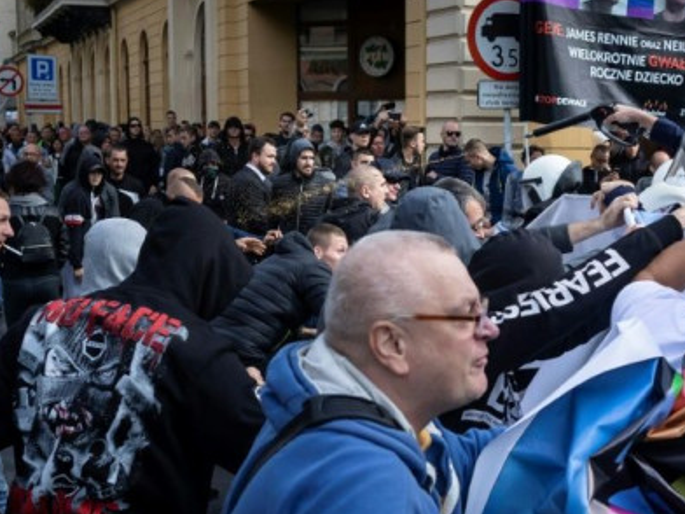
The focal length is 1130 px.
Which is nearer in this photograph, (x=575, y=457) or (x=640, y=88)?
(x=575, y=457)

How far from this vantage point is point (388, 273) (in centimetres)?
180

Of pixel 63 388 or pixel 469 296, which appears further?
pixel 63 388

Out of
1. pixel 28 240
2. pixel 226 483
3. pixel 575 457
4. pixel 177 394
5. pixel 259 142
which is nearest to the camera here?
pixel 575 457

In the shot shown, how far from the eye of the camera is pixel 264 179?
989 cm

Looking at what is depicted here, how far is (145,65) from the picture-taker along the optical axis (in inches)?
1169

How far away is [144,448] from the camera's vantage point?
2.64 m

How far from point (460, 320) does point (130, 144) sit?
1495 cm

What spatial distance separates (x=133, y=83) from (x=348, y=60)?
39.2ft

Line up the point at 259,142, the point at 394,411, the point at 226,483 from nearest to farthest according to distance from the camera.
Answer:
the point at 394,411 < the point at 226,483 < the point at 259,142

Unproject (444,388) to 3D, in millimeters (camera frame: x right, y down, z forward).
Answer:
(167, 216, 1834)

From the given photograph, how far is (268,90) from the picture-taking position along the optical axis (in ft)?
68.6

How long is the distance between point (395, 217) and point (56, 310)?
1.54 meters

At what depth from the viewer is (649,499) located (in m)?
2.10

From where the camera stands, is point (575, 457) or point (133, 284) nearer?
point (575, 457)

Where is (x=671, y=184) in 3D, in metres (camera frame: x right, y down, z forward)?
(1.28, -0.28, 4.29)

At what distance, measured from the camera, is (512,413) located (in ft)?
11.1

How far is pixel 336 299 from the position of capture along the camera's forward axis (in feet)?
6.03

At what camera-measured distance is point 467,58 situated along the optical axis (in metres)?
12.8

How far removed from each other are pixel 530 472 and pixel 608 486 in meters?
0.16

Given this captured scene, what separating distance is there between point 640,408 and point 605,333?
0.64m

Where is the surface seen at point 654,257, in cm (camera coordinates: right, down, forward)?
(85, 0, 302)

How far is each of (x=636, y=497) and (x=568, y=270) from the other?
3.71ft
